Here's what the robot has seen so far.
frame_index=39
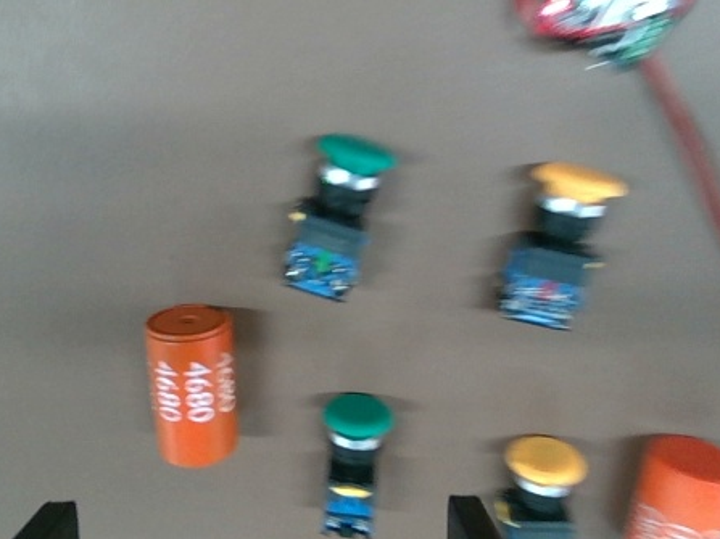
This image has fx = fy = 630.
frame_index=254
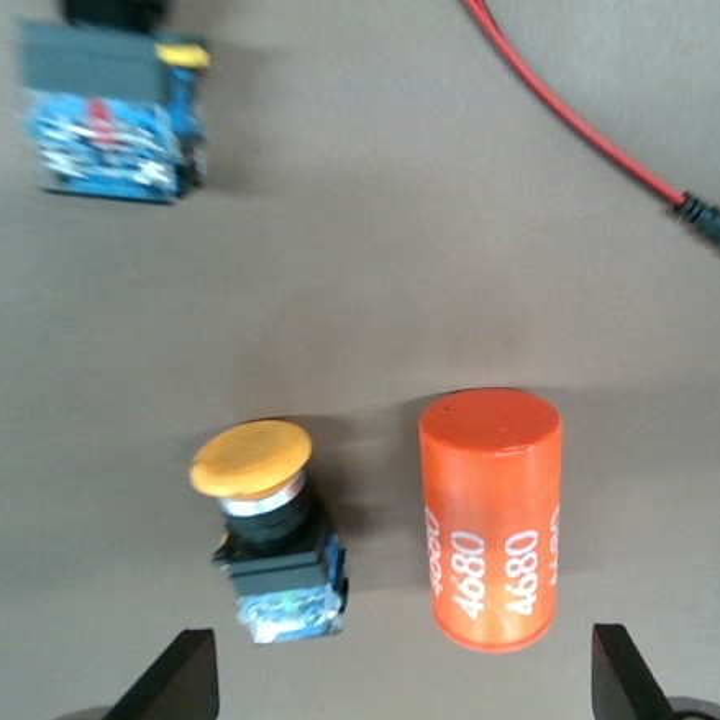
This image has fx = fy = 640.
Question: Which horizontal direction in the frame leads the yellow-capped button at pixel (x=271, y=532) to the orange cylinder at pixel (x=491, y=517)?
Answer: Right

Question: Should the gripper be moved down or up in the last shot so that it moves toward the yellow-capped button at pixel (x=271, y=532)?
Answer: Up

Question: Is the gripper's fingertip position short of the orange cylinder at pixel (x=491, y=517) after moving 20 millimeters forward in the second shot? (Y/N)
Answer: Y

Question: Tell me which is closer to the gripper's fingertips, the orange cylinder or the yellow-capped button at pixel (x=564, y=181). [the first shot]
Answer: The orange cylinder

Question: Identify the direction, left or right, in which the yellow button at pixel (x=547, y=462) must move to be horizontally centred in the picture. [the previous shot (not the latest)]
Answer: Left

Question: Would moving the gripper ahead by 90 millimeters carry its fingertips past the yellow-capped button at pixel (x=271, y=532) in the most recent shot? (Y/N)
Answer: Y

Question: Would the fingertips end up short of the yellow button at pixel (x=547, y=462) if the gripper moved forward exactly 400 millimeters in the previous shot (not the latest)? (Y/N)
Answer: N

